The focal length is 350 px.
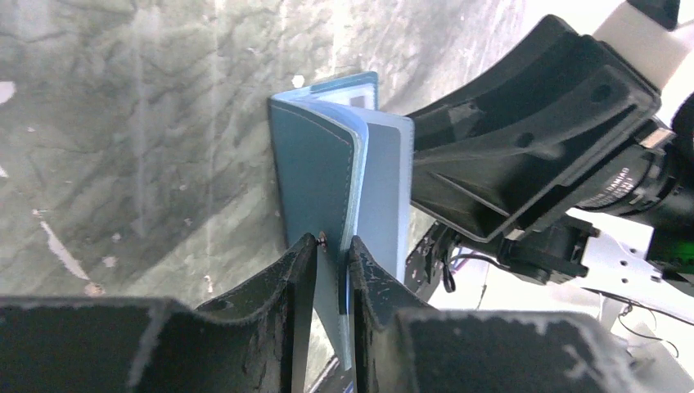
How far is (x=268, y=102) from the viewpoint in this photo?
163mm

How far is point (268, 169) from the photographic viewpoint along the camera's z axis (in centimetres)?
17.4

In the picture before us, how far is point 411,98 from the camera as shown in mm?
282

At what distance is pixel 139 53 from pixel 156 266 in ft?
0.258

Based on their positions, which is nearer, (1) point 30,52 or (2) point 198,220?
(1) point 30,52

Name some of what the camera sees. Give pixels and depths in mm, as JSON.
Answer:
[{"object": "counter", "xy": [351, 33], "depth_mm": 198}]

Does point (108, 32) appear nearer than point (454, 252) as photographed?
Yes

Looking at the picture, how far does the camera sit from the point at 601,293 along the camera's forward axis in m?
0.387

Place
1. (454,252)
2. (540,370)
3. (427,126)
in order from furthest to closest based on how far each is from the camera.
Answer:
1. (454,252)
2. (427,126)
3. (540,370)

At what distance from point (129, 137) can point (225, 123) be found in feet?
0.125

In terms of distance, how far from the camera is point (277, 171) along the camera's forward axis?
0.180 metres

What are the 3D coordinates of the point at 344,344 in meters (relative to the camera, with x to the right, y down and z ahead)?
(0.000, 0.065, 0.158)

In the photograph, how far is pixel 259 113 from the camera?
0.160m

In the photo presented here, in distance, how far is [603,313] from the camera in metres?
0.742

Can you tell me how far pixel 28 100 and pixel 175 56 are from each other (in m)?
0.045

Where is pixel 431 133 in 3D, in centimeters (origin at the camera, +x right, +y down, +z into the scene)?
(4.9, -3.7, 20.2)

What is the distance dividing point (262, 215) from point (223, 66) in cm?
7.4

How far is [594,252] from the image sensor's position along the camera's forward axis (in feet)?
1.236
